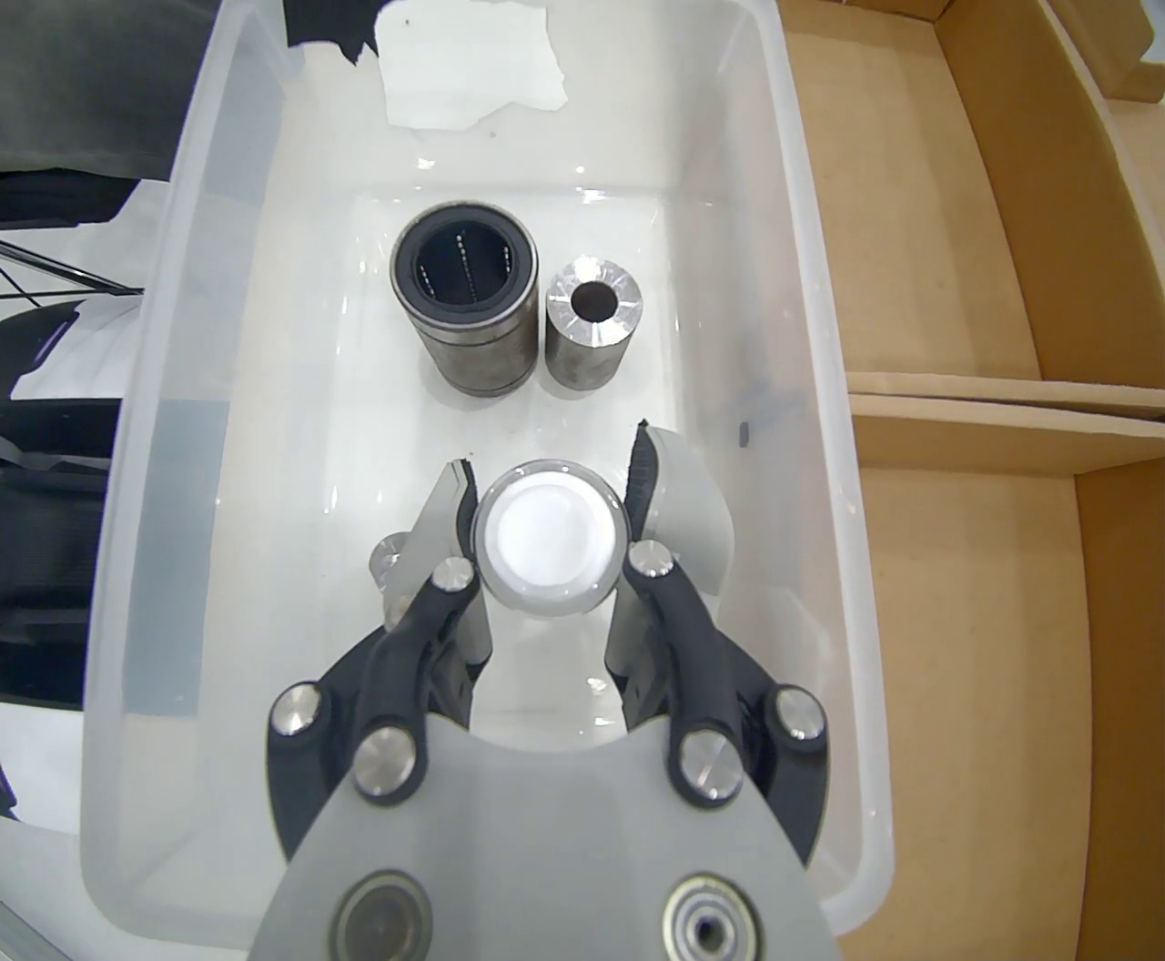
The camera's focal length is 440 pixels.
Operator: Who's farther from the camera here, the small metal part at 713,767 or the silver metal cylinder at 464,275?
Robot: the silver metal cylinder
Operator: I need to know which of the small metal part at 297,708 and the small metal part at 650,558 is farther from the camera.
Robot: the small metal part at 650,558
